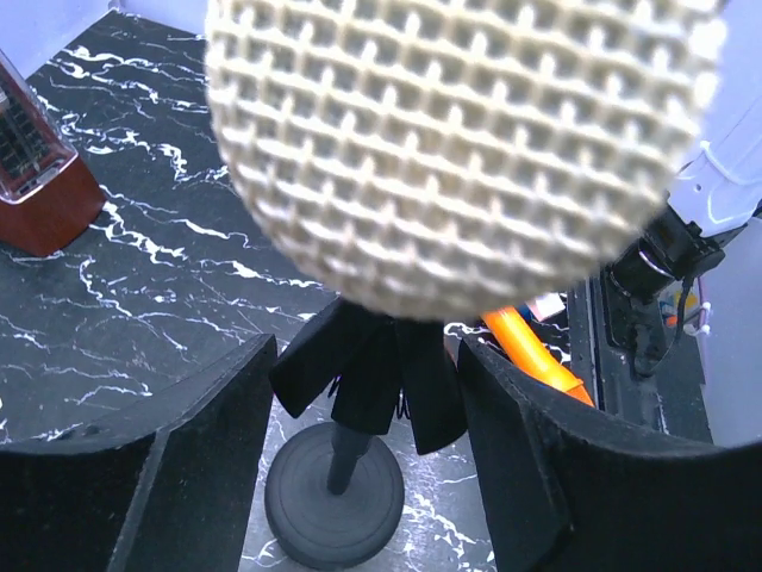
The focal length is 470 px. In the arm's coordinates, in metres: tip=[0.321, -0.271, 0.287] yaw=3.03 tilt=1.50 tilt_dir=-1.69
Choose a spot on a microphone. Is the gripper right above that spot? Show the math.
Microphone: pixel (448, 160)
Spot straight below the gripper: (366, 346)
Error right in the picture ≈ -0.005 m (measured in the arm's xy plane; from this camera angle, the point appears right of the landing spot)
Error up in the picture ≈ -0.020 m (measured in the arm's xy plane; from this camera angle, the point appears above the landing spot)
Picture right, in the arm's axes = (cos(yaw), sin(yaw)) = (cos(3.03), sin(3.03)) = (-0.994, 0.111)
Picture up, in the arm's axes = (-sin(yaw), cos(yaw)) = (-0.111, -0.994)
Move = error right × picture right + error up × picture up = -0.005 × (-0.994, 0.111) + (-0.020) × (-0.111, -0.994) = (0.007, 0.019) m
Goal = tip + move = (0.321, -0.271) + (0.007, 0.019) = (0.328, -0.252) m
Distance to move = √(0.007² + 0.019²) = 0.02025 m
Lined up (within 0.02 m)? 0.02025 ≥ 0.02, so no
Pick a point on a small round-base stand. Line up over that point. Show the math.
Small round-base stand: pixel (355, 505)
Spot straight below the gripper: (366, 346)
Error right in the picture ≈ 0.041 m (measured in the arm's xy plane; from this camera angle, the point appears left of the landing spot)
Error up in the picture ≈ 0.006 m (measured in the arm's xy plane; from this camera angle, the point appears below the landing spot)
Picture right, in the arm's axes = (cos(yaw), sin(yaw)) = (cos(3.03), sin(3.03)) = (-0.994, 0.111)
Picture up, in the arm's axes = (-sin(yaw), cos(yaw)) = (-0.111, -0.994)
Move = error right × picture right + error up × picture up = 0.041 × (-0.994, 0.111) + 0.006 × (-0.111, -0.994) = (-0.041, -0.001) m
Goal = tip + move = (0.321, -0.271) + (-0.041, -0.001) = (0.280, -0.272) m
Distance to move = √((-0.041)² + (-0.001)²) = 0.041 m
Lined up already (within 0.02 m)? 0.041 ≥ 0.02, so no
